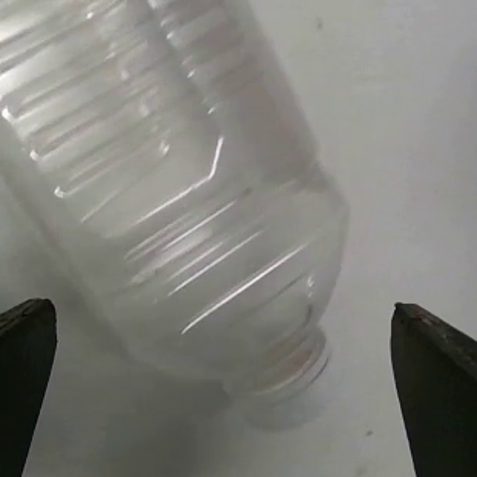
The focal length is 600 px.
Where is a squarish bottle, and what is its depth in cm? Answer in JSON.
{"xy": [71, 5], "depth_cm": 21.1}
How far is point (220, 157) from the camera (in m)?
0.241
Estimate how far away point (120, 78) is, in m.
0.221
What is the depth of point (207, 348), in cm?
24.9
